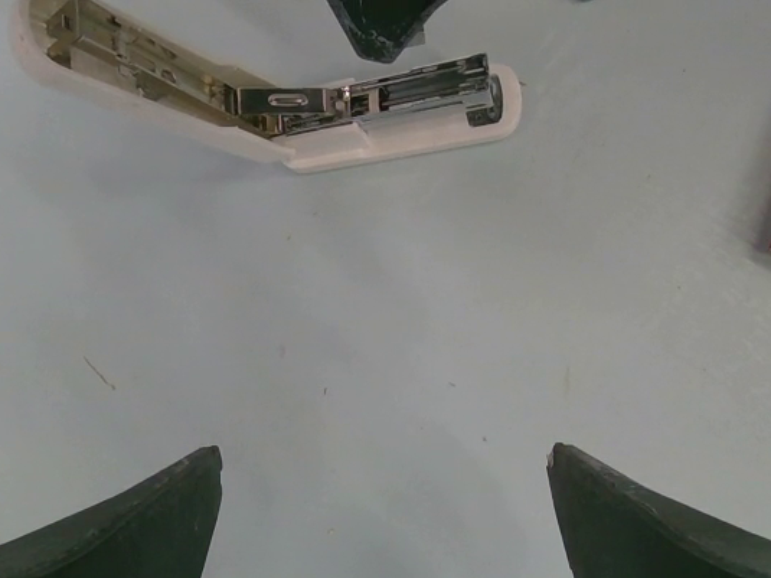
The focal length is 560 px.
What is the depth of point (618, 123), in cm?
21.7
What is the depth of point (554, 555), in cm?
21.8
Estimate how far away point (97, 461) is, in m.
0.281
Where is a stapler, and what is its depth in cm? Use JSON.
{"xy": [78, 46], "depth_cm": 16.7}
